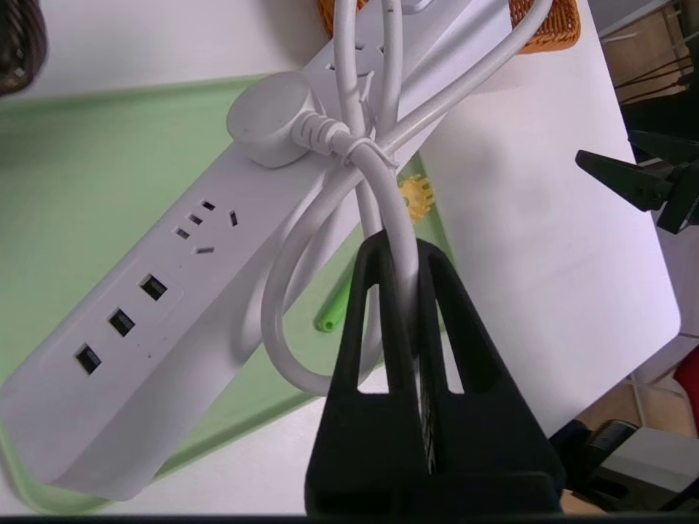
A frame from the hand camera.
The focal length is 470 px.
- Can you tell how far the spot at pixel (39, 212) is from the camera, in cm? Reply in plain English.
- The camera is separated from the spot at pixel (39, 212) by 32.2 cm.
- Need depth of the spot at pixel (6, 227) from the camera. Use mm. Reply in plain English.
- The estimated depth of the spot at pixel (6, 227) from the camera is 312 mm.
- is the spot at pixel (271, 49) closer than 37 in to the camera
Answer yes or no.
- yes
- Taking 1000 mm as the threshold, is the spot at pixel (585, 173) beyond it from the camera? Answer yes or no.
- no
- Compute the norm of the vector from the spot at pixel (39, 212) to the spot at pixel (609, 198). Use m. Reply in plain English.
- Straight-line distance, the spot at pixel (39, 212) to the spot at pixel (609, 198): 0.649 m.
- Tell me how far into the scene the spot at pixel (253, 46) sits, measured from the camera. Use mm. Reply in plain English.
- Seen from the camera, the spot at pixel (253, 46) lies at a depth of 418 mm.
